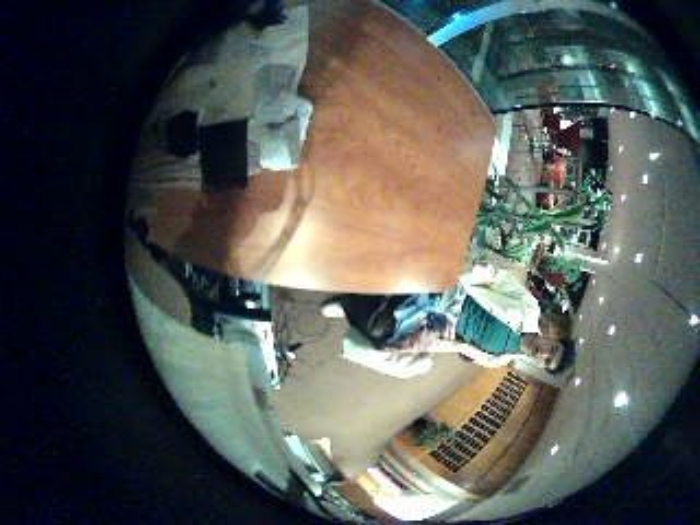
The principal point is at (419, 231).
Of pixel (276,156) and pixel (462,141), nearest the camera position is pixel (276,156).
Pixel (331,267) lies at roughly 24.8 cm from the camera.
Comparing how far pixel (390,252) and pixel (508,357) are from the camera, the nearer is pixel (390,252).
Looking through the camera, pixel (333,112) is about 19.9 cm away.
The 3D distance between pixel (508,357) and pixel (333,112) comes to 117.2 cm.
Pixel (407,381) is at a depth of 174.7 cm.
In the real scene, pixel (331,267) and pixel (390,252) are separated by 11.6 cm, point to point.
